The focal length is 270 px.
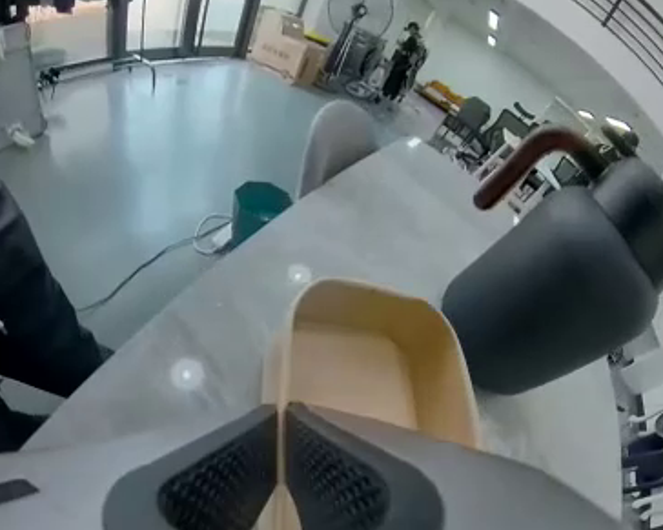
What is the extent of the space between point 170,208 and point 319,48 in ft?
9.02

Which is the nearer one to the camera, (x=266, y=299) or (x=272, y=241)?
(x=266, y=299)

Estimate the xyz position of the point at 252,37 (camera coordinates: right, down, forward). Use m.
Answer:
(-0.846, -2.760, 2.671)

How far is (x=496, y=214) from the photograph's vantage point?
0.56 metres

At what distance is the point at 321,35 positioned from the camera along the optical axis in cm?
311.1

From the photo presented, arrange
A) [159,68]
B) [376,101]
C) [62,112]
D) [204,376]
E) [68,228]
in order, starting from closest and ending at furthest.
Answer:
[204,376]
[68,228]
[62,112]
[159,68]
[376,101]

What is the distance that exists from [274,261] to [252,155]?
1.54m

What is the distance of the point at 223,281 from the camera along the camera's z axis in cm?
20.5

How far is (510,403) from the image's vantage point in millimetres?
259

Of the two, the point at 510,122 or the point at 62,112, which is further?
the point at 510,122

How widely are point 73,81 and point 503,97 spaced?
9.12 metres

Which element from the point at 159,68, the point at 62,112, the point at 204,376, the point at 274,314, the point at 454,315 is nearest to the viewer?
the point at 204,376

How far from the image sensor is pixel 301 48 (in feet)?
8.16

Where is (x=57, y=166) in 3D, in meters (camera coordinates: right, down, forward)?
(-1.323, -0.508, 0.911)

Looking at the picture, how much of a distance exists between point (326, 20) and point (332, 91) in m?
1.08

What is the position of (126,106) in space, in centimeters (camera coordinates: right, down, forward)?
(-134.4, -110.6, 139.7)

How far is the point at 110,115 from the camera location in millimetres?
1278

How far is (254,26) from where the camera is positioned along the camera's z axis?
2562mm

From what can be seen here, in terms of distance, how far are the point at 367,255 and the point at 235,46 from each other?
12.028ft

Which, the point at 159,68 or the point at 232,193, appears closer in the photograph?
the point at 232,193

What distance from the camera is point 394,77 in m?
4.58

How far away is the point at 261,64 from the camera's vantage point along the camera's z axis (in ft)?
9.09

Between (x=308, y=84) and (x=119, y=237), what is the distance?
2.97 metres
